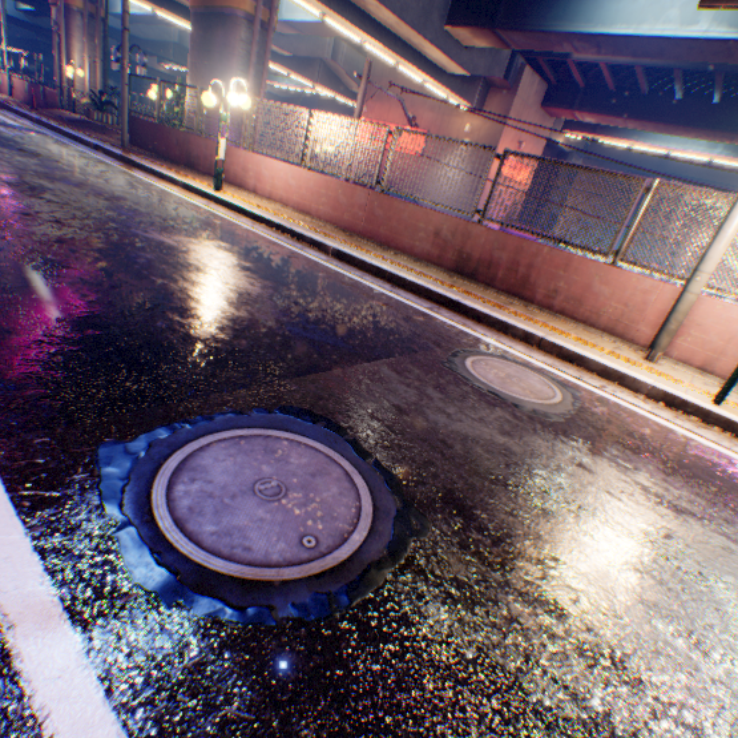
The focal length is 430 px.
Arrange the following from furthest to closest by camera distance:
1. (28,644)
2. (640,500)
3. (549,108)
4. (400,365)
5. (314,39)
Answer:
(314,39)
(549,108)
(400,365)
(640,500)
(28,644)

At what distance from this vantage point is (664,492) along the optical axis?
3106mm

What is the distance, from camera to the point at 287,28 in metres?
26.9

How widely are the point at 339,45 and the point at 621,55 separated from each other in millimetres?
22009

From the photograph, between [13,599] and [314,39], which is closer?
[13,599]

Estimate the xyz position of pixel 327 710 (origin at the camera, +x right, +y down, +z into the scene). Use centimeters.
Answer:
(-13, 106, 126)

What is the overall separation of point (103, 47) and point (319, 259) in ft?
81.0

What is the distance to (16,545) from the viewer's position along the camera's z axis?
148 centimetres

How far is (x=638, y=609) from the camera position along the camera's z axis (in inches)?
77.8

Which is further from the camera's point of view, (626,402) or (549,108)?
(549,108)

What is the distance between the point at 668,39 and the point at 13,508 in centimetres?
2094

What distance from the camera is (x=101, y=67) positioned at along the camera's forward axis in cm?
2278

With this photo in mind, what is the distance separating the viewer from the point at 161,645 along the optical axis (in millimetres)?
1306

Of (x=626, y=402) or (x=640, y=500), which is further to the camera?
(x=626, y=402)

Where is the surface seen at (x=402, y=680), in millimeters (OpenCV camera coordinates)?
(114, 1065, 1397)

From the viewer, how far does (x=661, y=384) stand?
5087mm

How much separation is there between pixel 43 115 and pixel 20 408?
24.1 m

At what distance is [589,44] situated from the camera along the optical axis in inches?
668

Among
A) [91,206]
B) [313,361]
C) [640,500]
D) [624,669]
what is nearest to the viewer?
[624,669]

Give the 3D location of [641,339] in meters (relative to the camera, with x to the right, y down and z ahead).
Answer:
(4.25, -0.44, 6.68)

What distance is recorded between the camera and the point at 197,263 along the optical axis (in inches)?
210

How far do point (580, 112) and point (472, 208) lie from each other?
80.5 ft

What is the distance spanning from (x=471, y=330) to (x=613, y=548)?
12.7ft
